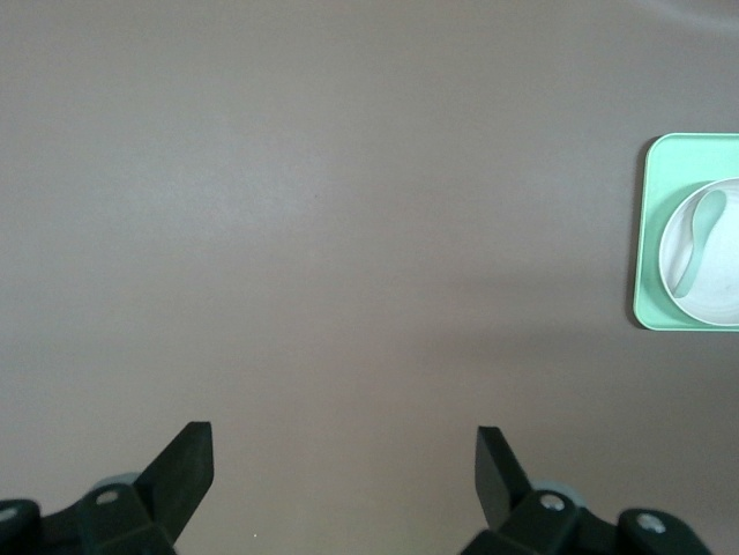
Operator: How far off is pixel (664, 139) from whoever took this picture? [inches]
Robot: Approximately 23.4 inches.
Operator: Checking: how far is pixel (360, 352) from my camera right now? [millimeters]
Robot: About 635 millimeters from the camera.
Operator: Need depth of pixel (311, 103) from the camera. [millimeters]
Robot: About 597 millimeters.
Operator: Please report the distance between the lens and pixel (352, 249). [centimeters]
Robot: 61.9 centimeters or so.
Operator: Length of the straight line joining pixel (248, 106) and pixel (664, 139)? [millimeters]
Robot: I get 560 millimeters.
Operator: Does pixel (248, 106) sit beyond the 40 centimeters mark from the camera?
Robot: Yep.
